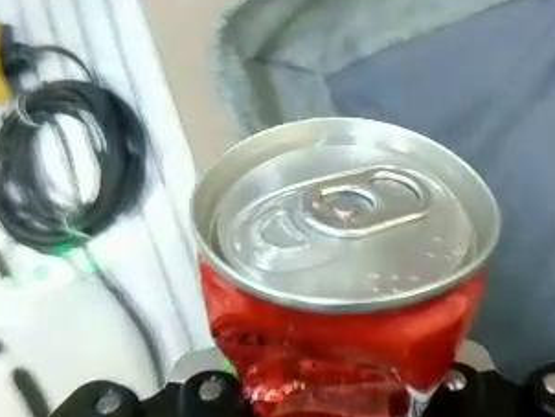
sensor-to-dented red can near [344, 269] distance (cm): 10.8
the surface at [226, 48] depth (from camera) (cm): 29.8
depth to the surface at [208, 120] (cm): 38.4
